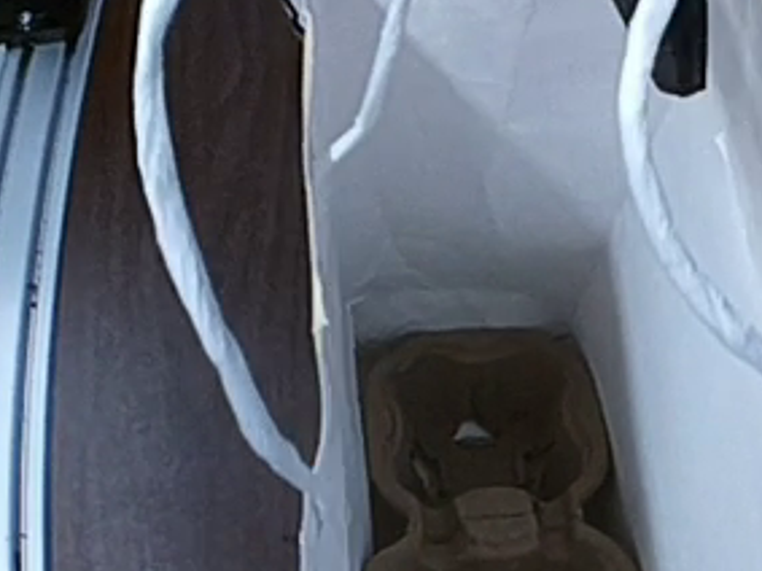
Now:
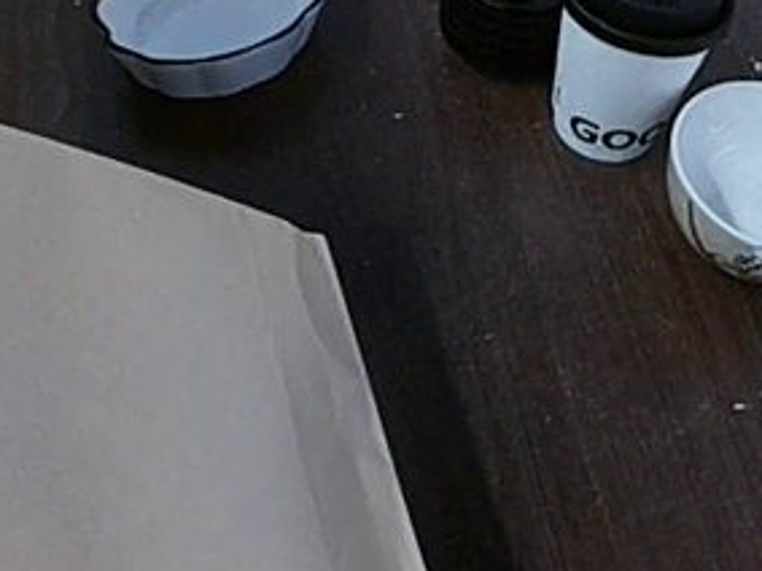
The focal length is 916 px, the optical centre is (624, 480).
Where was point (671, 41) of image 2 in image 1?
out of view
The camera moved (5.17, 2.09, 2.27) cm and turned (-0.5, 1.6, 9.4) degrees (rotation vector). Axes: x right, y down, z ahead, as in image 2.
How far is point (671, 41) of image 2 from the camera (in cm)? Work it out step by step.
Same point in image 1: out of view, so can't triangulate
Depth ≈ 39.6 cm
